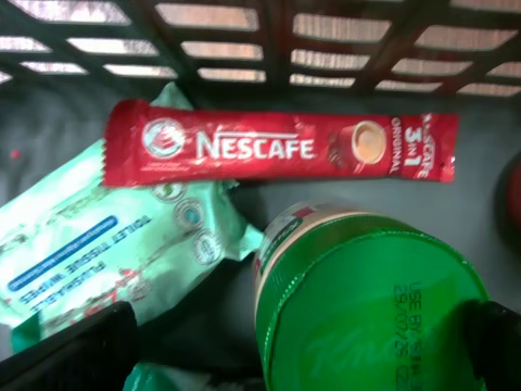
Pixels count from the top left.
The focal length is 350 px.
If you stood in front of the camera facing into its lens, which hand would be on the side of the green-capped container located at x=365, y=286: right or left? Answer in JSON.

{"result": "left"}

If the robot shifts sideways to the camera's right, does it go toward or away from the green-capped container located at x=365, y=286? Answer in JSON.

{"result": "toward"}

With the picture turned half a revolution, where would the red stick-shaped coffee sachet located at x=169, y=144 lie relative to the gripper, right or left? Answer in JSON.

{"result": "right"}

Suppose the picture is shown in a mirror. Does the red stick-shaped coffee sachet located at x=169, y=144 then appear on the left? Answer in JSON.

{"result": "no"}

